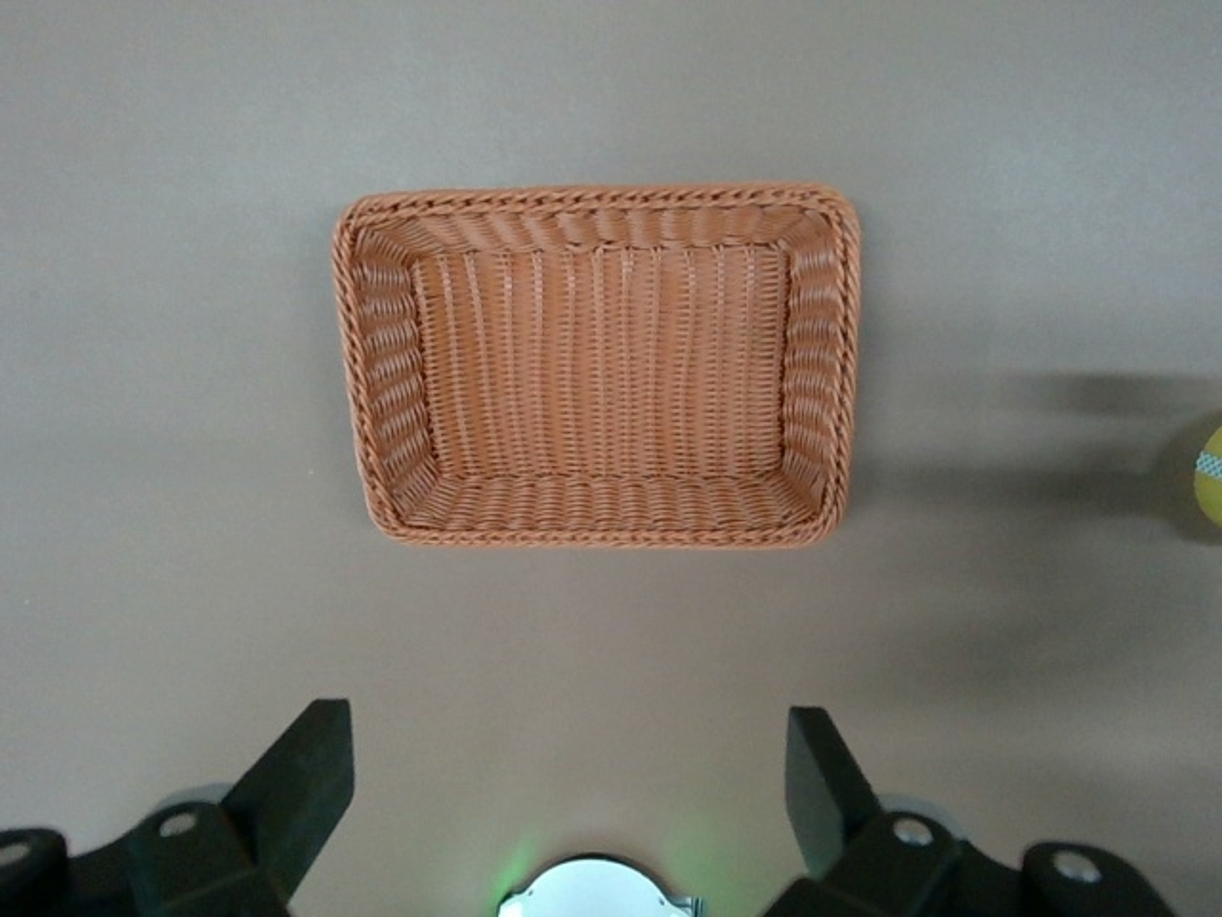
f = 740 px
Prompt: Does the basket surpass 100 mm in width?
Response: Yes

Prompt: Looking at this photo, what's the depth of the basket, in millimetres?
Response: 561 mm

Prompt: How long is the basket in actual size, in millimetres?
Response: 347 mm

